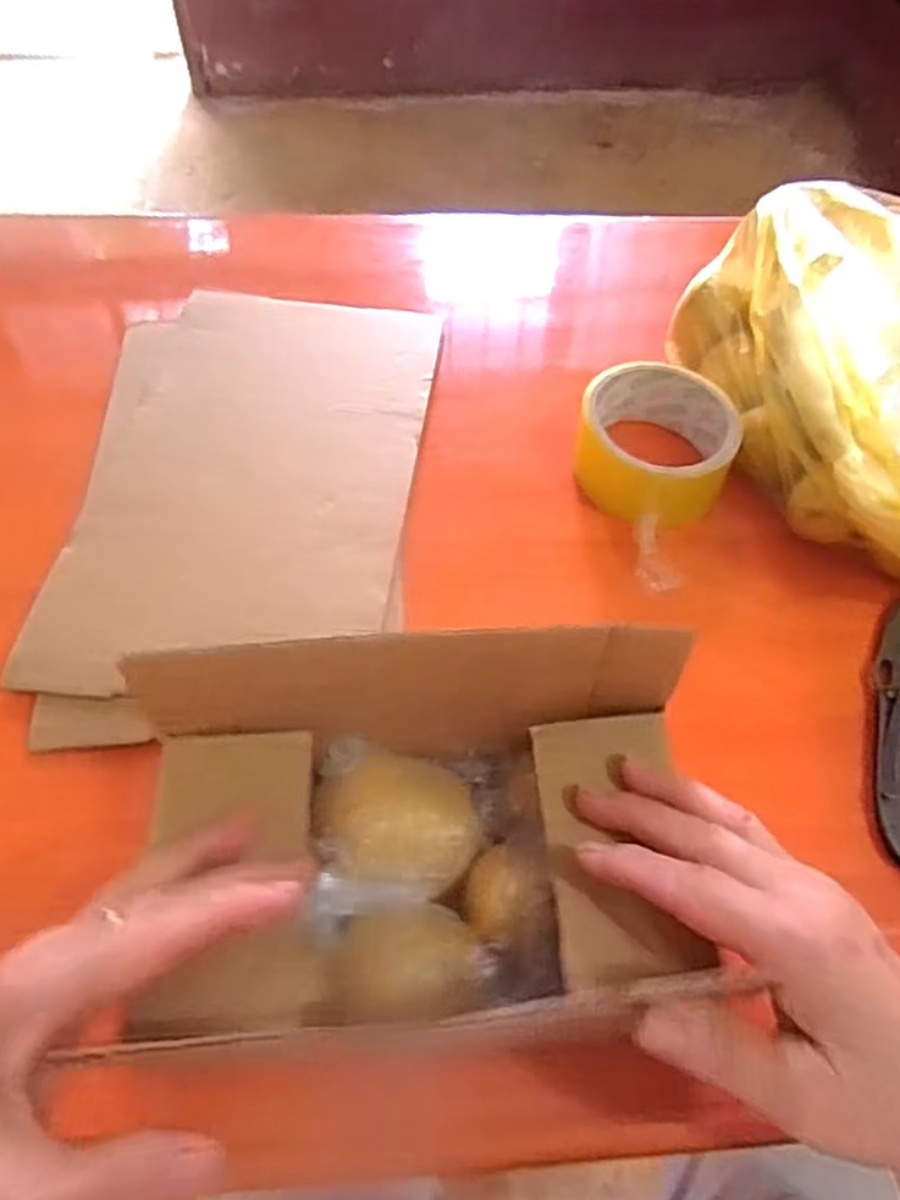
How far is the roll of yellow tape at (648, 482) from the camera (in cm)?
50.6
